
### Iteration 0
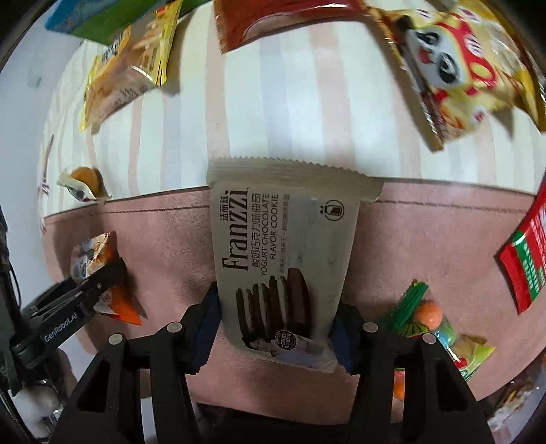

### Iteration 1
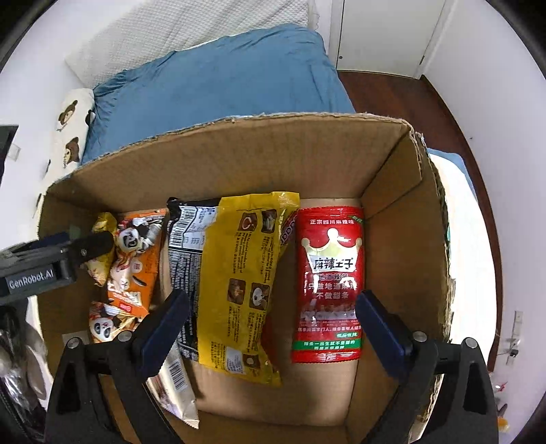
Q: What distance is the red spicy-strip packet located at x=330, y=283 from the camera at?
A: I'd say 17.6 centimetres.
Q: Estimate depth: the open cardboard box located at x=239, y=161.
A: The open cardboard box located at x=239, y=161 sits about 12.9 centimetres away.
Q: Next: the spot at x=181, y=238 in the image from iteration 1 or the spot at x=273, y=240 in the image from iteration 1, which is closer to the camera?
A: Closer: the spot at x=273, y=240 in the image from iteration 1
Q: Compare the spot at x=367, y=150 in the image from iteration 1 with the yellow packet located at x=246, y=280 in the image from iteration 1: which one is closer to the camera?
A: The spot at x=367, y=150 in the image from iteration 1 is closer to the camera.
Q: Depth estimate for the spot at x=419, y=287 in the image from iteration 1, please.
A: It's about 9.5 centimetres away.
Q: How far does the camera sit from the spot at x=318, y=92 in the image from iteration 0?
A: 8.4 centimetres from the camera.
